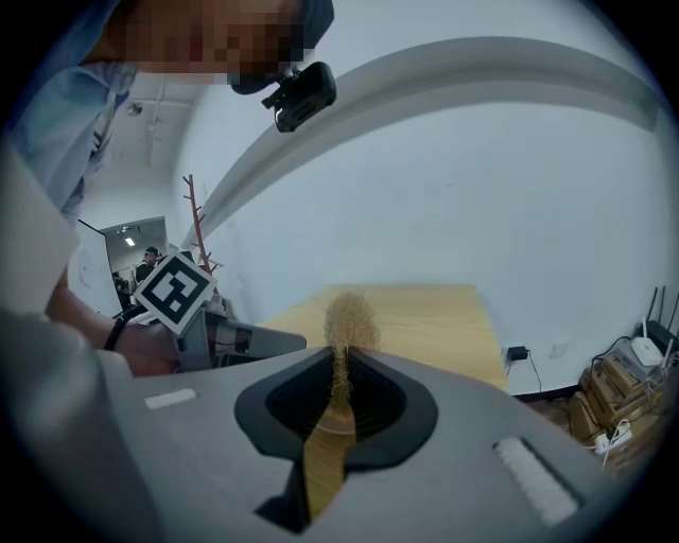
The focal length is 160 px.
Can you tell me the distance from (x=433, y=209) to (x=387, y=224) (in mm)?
157

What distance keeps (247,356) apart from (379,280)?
20.57 inches

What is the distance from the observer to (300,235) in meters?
0.753

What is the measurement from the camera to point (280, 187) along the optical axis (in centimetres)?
74.0

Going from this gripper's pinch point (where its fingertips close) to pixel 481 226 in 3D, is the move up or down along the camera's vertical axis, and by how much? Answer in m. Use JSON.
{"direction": "up", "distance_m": 0.181}

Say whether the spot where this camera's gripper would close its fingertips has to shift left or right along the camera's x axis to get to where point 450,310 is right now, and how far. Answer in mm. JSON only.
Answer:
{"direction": "right", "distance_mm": 267}

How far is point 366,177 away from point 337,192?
128mm

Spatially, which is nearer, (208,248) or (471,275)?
(471,275)

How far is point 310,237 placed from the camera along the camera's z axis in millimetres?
723

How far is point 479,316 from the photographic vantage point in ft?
0.898

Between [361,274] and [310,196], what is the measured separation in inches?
15.94

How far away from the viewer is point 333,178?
1.925 ft

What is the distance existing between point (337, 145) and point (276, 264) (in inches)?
27.54

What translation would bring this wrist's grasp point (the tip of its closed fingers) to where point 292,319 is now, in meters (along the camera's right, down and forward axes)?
(-0.145, 0.104, 0.369)

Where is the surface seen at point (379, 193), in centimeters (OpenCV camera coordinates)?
(13.3, -26.3, 51.6)

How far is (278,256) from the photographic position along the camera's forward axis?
34.79 inches

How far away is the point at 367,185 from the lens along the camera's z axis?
52.8 cm

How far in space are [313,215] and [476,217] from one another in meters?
0.612

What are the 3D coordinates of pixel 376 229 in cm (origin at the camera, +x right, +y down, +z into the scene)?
(12.6, -14.3, 55.6)

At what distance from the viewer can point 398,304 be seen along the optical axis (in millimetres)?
421

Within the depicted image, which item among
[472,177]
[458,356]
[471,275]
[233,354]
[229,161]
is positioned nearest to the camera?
[233,354]

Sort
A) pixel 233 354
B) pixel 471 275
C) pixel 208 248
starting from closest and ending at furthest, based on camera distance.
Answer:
pixel 233 354 < pixel 471 275 < pixel 208 248

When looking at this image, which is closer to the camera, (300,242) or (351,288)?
(351,288)

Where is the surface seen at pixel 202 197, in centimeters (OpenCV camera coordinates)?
(-116.0, -60.0, 102.4)

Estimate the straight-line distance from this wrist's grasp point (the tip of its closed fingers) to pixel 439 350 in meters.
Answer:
0.233

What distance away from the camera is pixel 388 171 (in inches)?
18.80

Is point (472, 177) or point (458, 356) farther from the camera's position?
point (472, 177)
